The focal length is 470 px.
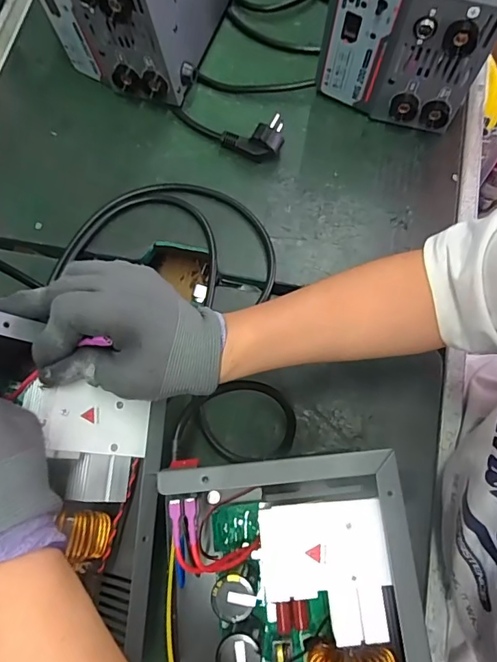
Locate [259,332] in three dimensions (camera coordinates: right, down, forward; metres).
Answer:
(0.008, 0.002, 0.340)

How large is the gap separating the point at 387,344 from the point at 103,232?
35.1 centimetres

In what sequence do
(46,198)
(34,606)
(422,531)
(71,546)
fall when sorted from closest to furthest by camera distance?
(34,606) < (71,546) < (422,531) < (46,198)

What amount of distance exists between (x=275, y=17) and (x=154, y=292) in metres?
0.518

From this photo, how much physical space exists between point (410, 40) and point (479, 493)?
16.81 inches

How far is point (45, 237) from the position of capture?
547mm

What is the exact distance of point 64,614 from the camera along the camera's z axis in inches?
8.42

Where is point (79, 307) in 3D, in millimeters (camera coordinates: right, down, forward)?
(-102, -13, 285)

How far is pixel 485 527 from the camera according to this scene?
0.309 meters

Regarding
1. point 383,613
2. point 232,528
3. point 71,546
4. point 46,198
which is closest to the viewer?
point 383,613

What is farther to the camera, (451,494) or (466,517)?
(451,494)

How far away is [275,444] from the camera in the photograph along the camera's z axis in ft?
1.464

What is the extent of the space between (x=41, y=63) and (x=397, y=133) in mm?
471

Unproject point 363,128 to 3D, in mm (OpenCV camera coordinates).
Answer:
(141, -247, 577)

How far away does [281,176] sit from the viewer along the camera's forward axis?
0.553m

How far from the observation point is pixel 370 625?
0.279 metres

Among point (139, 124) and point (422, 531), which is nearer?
point (422, 531)

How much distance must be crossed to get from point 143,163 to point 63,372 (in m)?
0.351

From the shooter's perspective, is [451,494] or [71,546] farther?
[451,494]

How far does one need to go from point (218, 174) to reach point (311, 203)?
11.4cm

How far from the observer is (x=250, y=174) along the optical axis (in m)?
0.555

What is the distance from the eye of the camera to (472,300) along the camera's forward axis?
338mm

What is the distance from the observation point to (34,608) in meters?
0.211
